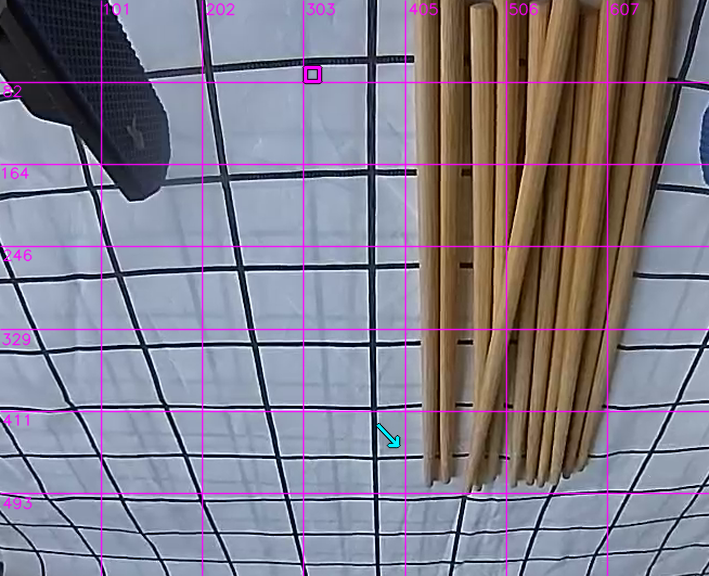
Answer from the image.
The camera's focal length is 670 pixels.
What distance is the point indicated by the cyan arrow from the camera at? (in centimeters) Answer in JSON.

{"value_cm": 30.6}

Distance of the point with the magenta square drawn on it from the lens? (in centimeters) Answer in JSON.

{"value_cm": 18.9}

